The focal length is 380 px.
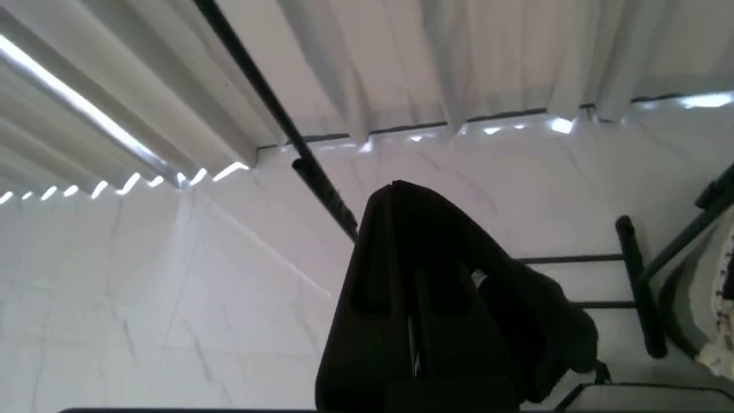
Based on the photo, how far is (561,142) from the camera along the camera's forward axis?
1360mm

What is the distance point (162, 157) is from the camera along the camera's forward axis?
5.551 feet

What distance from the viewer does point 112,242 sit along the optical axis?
173.2 centimetres

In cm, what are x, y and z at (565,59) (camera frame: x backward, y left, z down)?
(-121.1, -66.1, -49.2)

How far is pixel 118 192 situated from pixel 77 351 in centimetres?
76.8

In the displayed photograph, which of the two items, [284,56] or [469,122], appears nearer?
[284,56]

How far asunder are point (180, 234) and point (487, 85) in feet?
4.67

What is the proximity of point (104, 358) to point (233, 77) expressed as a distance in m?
1.20

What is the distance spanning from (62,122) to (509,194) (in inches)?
73.22

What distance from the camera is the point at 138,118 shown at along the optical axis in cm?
153.3

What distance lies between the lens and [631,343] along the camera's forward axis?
100.7 centimetres

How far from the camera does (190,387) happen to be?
1.29 m

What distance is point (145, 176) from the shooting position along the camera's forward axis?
6.038 ft

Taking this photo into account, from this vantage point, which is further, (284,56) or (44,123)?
(44,123)

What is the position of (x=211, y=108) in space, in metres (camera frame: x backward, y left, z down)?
(-1.500, 0.618, -0.407)

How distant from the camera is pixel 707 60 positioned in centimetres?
115.7

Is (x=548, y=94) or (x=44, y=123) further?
(x=44, y=123)

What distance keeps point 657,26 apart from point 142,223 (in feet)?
6.78

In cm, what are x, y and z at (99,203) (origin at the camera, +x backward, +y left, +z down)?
(-187.7, 134.8, -2.8)

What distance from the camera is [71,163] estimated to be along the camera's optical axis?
69.81 inches

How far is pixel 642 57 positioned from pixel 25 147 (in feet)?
8.02
